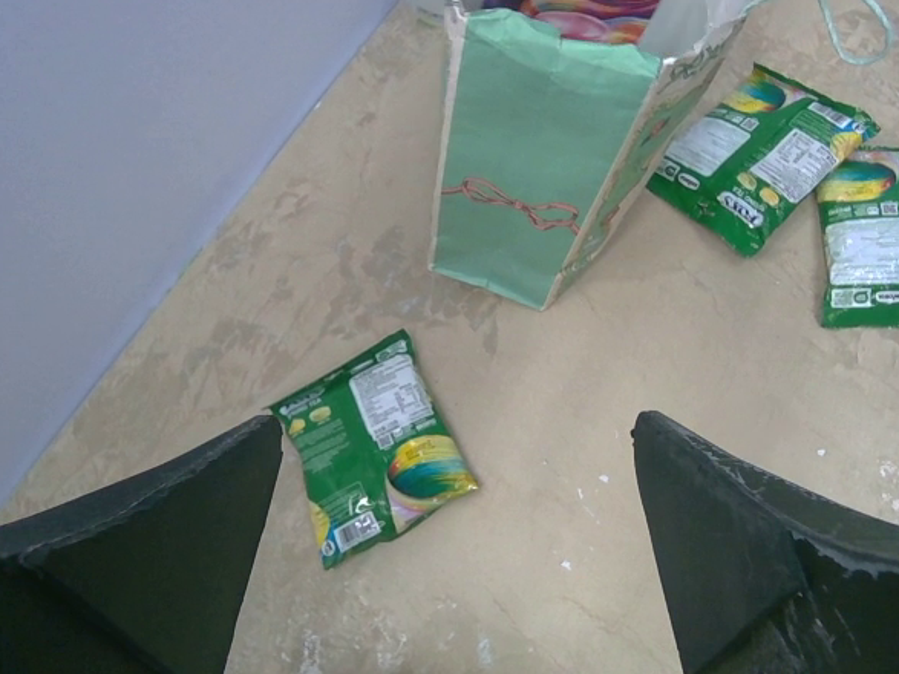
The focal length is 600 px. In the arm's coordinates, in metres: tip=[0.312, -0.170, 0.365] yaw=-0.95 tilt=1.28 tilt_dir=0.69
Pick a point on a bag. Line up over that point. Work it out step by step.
Bag: pixel (561, 126)
Where the gripper would land: (565, 548)
Offset right in the image ≈ 0.026 m
Offset up in the image ≈ 0.221 m
Image right, in the arm's axes = (cos(yaw), sin(yaw)) = (cos(-0.95), sin(-0.95)) = (0.582, -0.813)
Image up, in the arm's axes = (-sin(yaw), cos(yaw)) = (0.813, 0.582)
Move = offset right × image right + offset up × image up = 0.026 × (0.582, -0.813) + 0.221 × (0.813, 0.582) = (0.195, 0.107) m
Target = tip + move = (0.312, -0.170) + (0.195, 0.107) = (0.507, -0.063) m
Distance to move = √(0.195² + 0.107²) = 0.222 m
Already lined up (within 0.02 m)? 0.222 ≥ 0.02, so no
